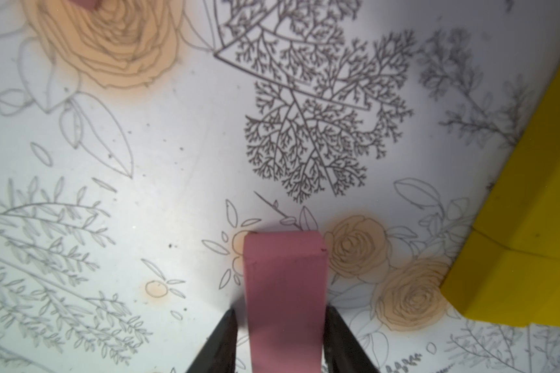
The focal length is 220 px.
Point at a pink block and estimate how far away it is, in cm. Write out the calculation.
Pixel: (285, 258)
Edge pixels: (247, 309), (325, 307)
Apparent size = sqrt((325 - 247)**2 + (309 - 307)**2) = 78 px
Real size ~ 2.8 cm
Distance = focal length * real size / apparent size = 220 * 2.8 / 78 = 7.9 cm
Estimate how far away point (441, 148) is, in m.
0.078
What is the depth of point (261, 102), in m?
0.069
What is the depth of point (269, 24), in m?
0.063
